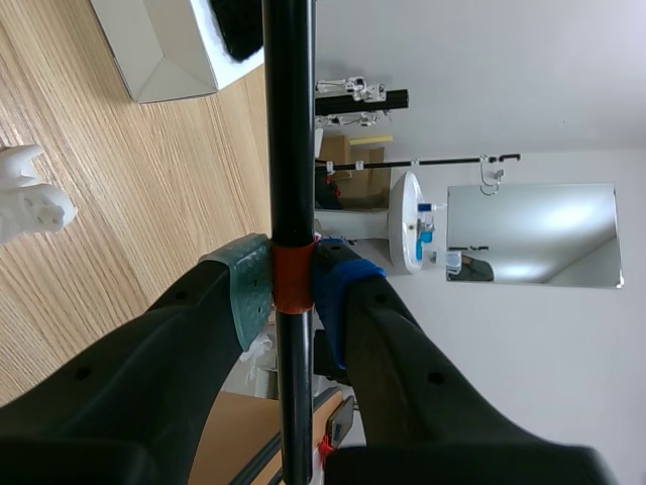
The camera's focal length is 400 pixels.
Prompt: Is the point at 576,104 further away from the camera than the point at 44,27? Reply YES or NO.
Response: YES

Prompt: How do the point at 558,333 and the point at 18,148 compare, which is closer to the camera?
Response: Closer: the point at 18,148

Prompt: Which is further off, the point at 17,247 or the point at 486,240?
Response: Looks like the point at 486,240.

